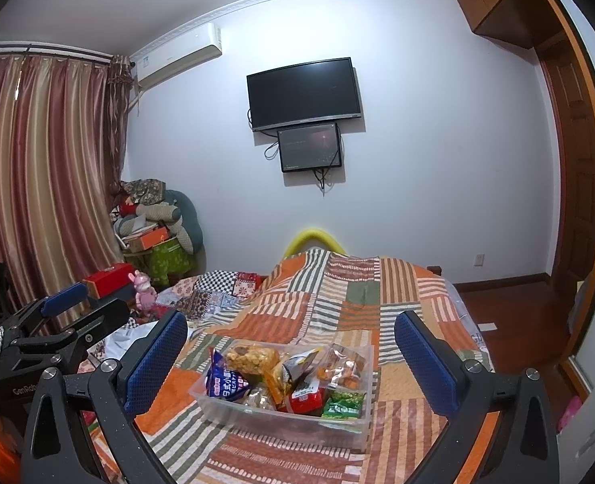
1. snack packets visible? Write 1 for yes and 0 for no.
1
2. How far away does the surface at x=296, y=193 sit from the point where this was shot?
Approx. 5.5 ft.
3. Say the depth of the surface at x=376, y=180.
Approx. 5.0 ft.
